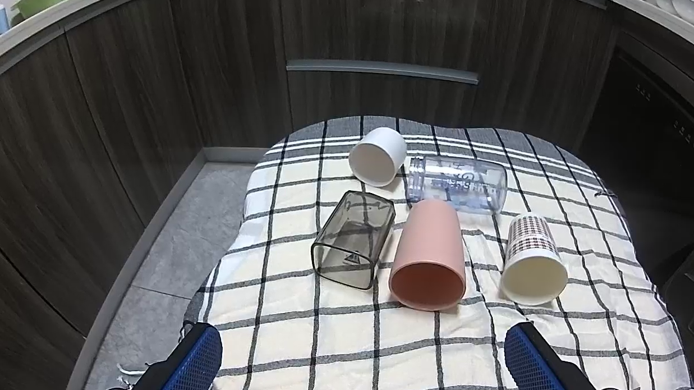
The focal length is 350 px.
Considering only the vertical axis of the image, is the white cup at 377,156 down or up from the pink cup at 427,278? up
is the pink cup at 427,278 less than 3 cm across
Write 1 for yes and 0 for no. 0
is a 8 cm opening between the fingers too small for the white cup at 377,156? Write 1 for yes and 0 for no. 0
